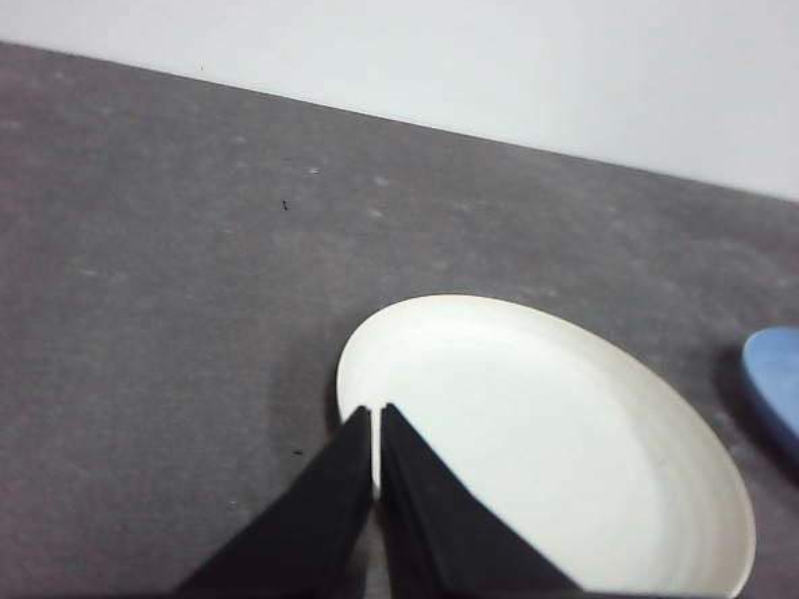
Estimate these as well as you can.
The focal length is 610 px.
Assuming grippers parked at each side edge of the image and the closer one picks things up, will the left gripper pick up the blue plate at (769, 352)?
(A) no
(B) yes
A
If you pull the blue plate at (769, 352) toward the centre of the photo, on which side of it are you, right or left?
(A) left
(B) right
A
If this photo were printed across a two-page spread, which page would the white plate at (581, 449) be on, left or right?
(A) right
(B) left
A
